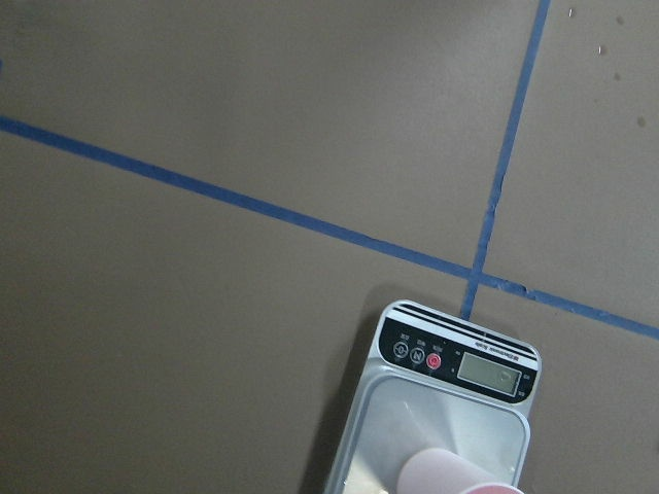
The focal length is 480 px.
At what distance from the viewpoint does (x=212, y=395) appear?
1.209 feet

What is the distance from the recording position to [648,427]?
448 mm

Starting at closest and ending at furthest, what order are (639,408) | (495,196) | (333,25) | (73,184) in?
(73,184), (333,25), (495,196), (639,408)

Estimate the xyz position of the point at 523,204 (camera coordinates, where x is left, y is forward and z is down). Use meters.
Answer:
(-0.171, 0.422, -0.040)

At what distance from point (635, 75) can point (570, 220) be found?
0.504 ft

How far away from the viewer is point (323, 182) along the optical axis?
15.21 inches

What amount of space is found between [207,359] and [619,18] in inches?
18.74

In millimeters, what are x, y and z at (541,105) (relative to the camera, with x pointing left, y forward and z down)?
(-188, 425, -128)

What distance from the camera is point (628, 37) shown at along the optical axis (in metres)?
0.443

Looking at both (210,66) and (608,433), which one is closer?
(210,66)

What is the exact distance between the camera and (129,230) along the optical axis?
0.358m

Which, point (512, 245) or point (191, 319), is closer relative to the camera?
point (191, 319)

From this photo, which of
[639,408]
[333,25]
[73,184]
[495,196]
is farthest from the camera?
[639,408]

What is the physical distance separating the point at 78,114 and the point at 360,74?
8.60 inches

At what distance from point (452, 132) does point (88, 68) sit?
290 mm

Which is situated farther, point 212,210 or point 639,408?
point 639,408

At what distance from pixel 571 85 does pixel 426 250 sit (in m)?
0.204

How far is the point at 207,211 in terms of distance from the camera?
369mm

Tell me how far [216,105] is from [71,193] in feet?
0.412

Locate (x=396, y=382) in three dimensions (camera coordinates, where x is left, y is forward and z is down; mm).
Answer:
(-52, 370, 102)

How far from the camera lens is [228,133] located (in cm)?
37.2

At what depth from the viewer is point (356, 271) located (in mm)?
392

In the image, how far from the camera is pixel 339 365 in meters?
0.388
